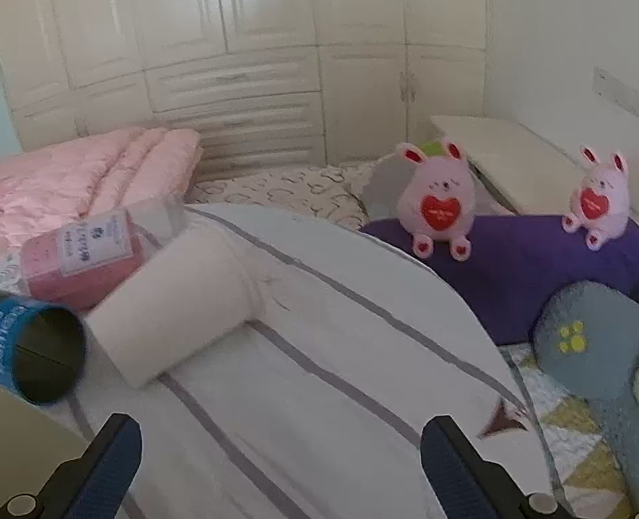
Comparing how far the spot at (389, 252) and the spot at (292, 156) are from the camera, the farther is the spot at (292, 156).
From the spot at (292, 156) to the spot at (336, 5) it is 763 millimetres.
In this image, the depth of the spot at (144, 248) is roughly 274 millimetres.
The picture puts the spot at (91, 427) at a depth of 197 millimetres.
